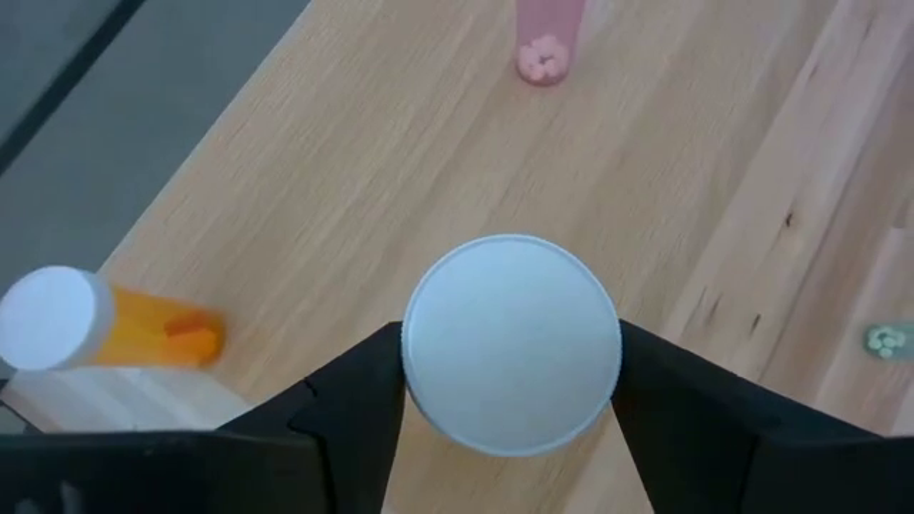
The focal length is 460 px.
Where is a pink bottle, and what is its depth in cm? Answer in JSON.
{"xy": [537, 29], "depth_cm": 17.1}
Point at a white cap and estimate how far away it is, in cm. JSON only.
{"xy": [511, 334], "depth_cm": 9.6}
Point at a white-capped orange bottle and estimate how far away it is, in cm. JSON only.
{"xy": [77, 321], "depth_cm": 11.5}
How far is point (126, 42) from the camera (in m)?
1.401
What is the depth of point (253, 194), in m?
0.191
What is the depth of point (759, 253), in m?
0.314
